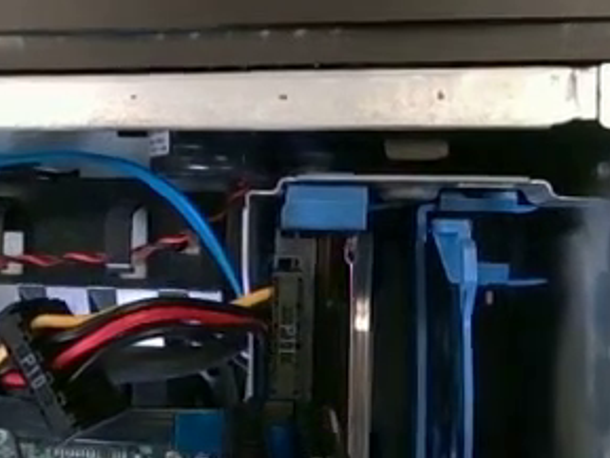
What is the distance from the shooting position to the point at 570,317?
0.197m

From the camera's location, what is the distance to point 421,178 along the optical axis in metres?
0.164

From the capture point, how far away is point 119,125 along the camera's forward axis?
0.154m

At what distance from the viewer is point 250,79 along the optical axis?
152mm

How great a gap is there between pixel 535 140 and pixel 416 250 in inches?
1.89

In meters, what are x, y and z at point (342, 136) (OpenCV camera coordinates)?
(0.007, -0.017, 0.157)

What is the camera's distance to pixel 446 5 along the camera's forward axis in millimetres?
148

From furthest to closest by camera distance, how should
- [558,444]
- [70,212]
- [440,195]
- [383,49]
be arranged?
[70,212] → [558,444] → [440,195] → [383,49]

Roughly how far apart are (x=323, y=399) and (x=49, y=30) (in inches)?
3.57

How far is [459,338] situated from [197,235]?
0.233ft

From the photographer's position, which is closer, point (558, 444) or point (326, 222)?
point (326, 222)

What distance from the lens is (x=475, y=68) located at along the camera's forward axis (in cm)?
15.1

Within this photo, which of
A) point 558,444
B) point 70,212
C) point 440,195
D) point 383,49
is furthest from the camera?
point 70,212

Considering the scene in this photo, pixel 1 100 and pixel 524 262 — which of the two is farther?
pixel 524 262

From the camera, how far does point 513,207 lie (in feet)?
0.618

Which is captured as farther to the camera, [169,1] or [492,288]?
[492,288]

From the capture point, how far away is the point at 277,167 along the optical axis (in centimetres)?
18.2

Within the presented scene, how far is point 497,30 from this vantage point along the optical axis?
0.149 metres

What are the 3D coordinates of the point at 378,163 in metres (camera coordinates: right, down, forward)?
(0.014, -0.013, 0.166)

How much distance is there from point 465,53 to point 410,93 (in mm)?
12

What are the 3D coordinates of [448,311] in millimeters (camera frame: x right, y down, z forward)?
(32, 19, 195)

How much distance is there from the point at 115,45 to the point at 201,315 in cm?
5.6

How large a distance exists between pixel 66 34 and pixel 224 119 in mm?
36
